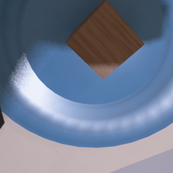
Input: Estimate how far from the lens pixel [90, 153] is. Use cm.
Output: approximately 28.3 centimeters
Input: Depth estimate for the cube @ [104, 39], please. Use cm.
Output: approximately 15.4 centimeters
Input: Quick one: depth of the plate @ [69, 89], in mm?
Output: approximately 229 millimeters
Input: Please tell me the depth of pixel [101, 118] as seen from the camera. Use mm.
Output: approximately 241 millimeters
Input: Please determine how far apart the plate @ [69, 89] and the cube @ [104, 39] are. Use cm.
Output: approximately 9.3 centimeters
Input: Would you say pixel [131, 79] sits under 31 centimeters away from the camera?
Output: yep
